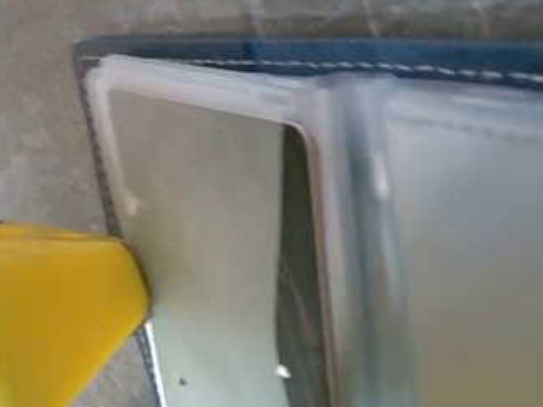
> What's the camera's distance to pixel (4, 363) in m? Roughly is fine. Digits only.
0.11
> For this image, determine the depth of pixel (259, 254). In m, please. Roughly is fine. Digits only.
0.09
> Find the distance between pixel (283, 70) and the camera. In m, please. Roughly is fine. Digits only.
0.09
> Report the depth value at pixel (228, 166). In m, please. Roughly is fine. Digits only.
0.09
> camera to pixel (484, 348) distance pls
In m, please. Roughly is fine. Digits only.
0.07
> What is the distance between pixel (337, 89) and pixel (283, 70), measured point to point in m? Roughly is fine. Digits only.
0.02
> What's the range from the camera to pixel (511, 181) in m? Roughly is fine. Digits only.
0.06
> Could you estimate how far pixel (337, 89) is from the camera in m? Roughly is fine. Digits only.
0.07
